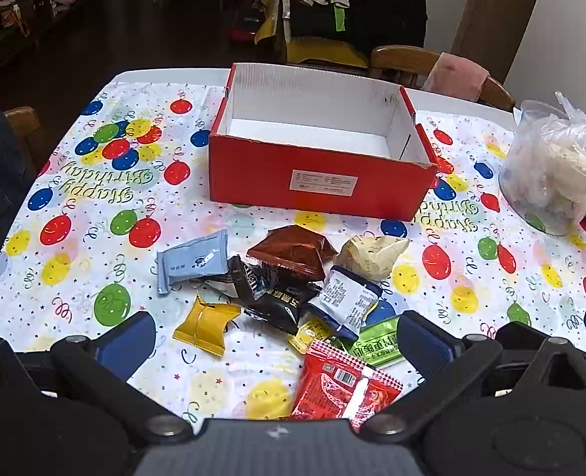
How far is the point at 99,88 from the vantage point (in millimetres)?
1946

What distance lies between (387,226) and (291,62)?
191.6cm

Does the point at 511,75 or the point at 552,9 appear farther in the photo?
the point at 511,75

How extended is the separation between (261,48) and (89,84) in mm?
1219

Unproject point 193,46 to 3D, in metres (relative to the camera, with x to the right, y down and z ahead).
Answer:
(-0.711, -1.390, 2.409)

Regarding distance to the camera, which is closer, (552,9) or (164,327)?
(164,327)

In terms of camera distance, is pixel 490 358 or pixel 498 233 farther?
pixel 498 233

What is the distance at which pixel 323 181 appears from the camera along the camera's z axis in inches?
18.00

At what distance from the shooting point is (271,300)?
1.225 ft

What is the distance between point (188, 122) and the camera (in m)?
0.60

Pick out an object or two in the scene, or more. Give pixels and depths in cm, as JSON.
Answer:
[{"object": "white-and-blue packet", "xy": [348, 297], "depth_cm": 39.3}, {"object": "cream packet", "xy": [374, 254], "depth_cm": 40.0}, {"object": "yellow packet", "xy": [206, 324], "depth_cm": 35.8}, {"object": "red box", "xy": [321, 181], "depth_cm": 45.7}, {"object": "green packet", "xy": [376, 344], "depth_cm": 37.1}, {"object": "red packet", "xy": [343, 386], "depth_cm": 32.4}]

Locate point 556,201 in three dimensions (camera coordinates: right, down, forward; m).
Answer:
(0.450, -0.057, 0.524)

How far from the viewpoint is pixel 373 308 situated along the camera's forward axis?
16.05 inches

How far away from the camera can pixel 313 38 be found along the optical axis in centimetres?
196.8

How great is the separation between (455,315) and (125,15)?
3.70m

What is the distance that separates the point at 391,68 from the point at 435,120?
0.35 meters

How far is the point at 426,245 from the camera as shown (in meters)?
0.49

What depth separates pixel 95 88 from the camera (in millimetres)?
1939
